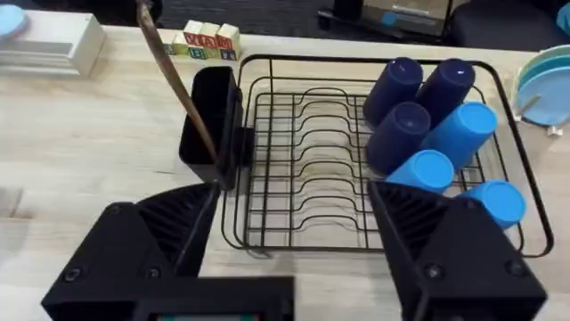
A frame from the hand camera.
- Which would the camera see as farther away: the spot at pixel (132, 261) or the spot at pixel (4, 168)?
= spot at pixel (4, 168)
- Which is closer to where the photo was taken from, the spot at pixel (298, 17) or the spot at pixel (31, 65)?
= spot at pixel (31, 65)
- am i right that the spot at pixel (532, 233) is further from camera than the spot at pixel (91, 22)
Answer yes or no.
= No
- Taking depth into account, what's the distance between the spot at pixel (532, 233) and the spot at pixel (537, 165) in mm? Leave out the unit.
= 122
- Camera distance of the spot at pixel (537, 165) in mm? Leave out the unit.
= 537
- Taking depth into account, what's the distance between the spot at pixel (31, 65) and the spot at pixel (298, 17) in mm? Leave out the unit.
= 1619
